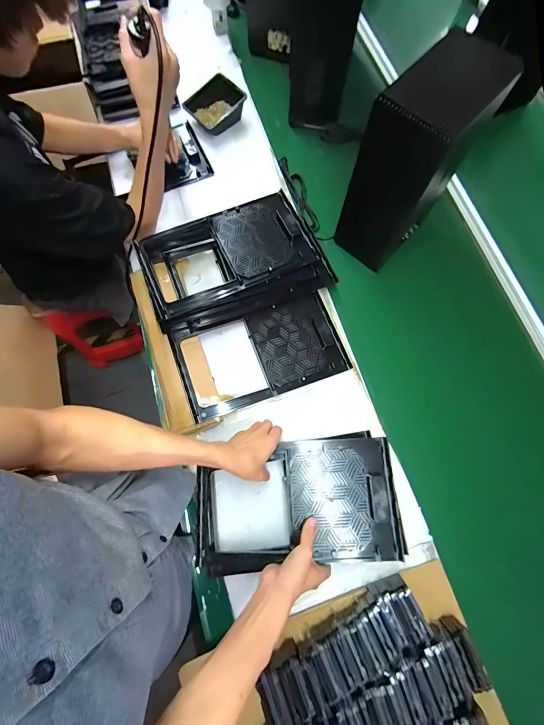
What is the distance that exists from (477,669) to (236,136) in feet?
4.132

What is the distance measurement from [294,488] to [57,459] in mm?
365

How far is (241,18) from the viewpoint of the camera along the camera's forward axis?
3.508ft

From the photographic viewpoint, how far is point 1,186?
507 mm

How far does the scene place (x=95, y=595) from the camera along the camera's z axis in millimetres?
239

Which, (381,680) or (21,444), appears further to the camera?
(381,680)

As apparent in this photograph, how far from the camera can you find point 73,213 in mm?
596

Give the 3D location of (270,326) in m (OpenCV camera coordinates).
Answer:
(-0.004, -0.078, 0.697)

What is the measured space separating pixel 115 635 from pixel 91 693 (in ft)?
0.123

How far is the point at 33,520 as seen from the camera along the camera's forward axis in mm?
230

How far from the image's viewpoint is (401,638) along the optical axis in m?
0.500

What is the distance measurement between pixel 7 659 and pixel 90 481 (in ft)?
0.886

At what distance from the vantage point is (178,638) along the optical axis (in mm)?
485

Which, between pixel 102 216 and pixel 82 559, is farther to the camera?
pixel 102 216

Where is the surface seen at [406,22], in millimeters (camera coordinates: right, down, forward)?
(535, -1358, 1265)

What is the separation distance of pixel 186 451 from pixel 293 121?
96.4 centimetres

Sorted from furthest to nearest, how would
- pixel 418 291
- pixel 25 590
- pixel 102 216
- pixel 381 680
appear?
pixel 418 291, pixel 102 216, pixel 381 680, pixel 25 590

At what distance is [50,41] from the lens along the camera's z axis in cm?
100.1

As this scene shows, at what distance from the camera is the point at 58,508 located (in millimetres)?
264

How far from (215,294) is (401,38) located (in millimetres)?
1498

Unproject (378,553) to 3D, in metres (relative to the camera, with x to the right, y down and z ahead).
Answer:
(0.176, 0.315, 0.523)

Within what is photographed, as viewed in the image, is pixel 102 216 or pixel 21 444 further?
pixel 102 216

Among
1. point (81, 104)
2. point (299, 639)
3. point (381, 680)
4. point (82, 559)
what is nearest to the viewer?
point (82, 559)
